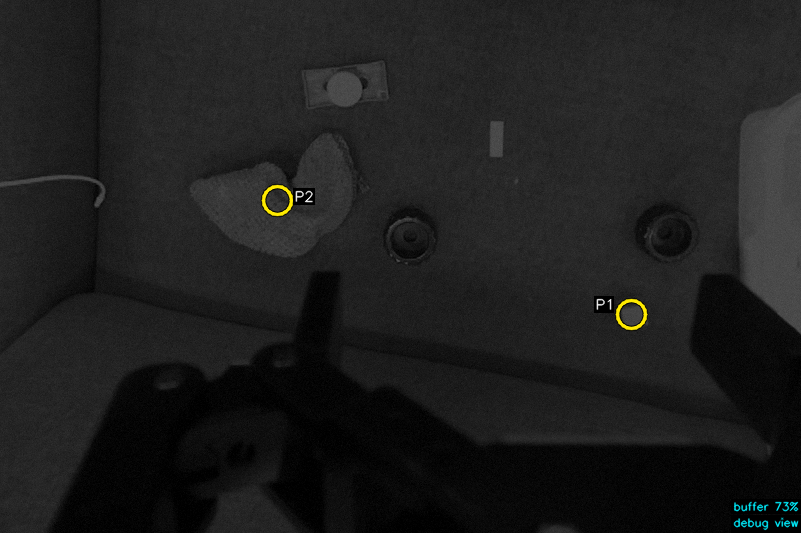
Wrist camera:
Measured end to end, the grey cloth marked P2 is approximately 0.164 m.
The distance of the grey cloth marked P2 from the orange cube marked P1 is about 0.409 m.
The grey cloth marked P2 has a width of 0.106 m.
